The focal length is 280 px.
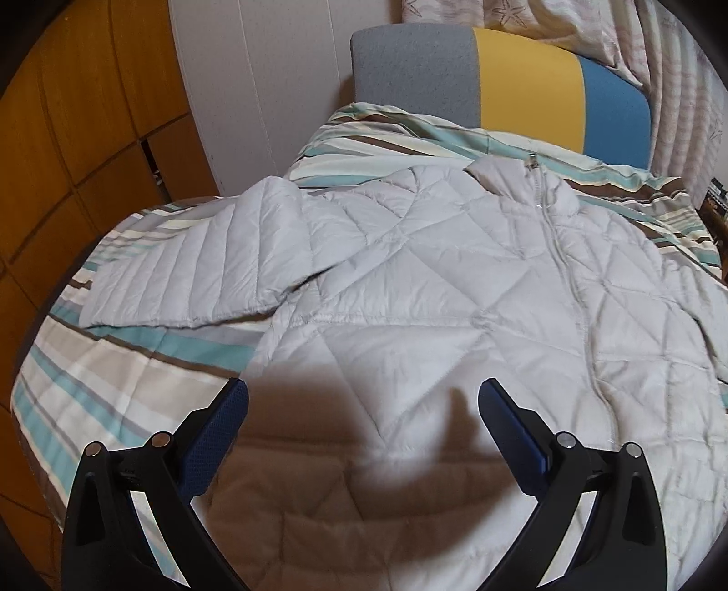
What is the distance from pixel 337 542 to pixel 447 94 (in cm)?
93.3

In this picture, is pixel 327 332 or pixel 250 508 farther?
pixel 327 332

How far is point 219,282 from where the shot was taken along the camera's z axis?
0.234 meters

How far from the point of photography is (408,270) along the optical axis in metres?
0.207

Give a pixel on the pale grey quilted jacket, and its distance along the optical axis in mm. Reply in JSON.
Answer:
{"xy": [455, 296], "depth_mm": 187}

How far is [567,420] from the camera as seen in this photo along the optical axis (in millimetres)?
123

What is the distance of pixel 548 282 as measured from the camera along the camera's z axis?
20.5 cm

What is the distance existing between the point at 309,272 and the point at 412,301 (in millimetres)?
82

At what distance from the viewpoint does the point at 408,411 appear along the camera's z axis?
137mm

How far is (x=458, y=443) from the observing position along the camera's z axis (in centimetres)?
12.2

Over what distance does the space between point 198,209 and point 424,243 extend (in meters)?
0.382

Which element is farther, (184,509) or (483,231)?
(483,231)

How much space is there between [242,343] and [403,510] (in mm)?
177

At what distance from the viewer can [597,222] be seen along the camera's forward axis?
0.262 meters

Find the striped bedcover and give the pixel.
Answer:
[118,387]

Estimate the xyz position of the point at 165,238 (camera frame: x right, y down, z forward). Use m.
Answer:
(-0.315, -0.104, 0.356)

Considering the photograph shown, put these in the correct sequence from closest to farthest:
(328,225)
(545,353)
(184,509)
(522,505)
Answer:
(184,509) → (522,505) → (545,353) → (328,225)

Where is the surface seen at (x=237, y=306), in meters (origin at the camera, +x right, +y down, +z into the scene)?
(-0.103, 0.002, 0.212)

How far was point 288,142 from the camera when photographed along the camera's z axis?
1.150 meters
